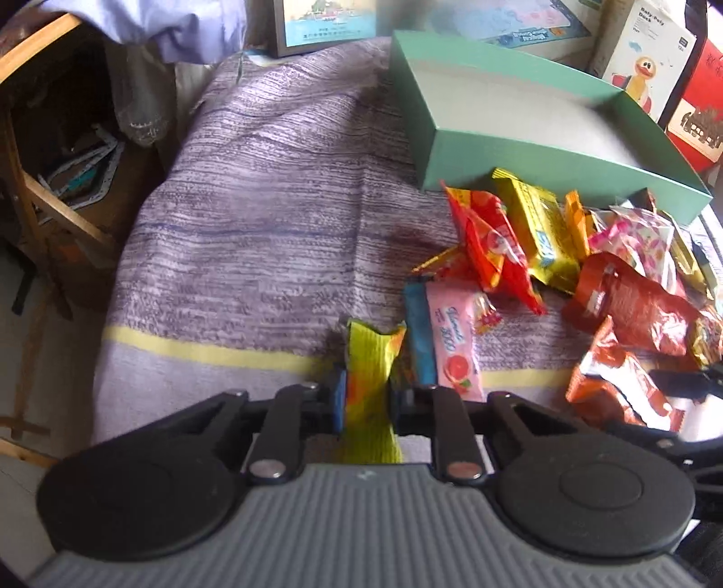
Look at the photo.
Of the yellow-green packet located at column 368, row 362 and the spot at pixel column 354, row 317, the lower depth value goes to the yellow-green packet located at column 368, row 362.
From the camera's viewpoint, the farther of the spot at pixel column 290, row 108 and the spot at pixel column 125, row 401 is the spot at pixel column 290, row 108.
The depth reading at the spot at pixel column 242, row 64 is 35 centimeters.
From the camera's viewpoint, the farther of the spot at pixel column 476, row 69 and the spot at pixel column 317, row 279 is the spot at pixel column 476, row 69.
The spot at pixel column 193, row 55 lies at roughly 20 centimeters from the camera.
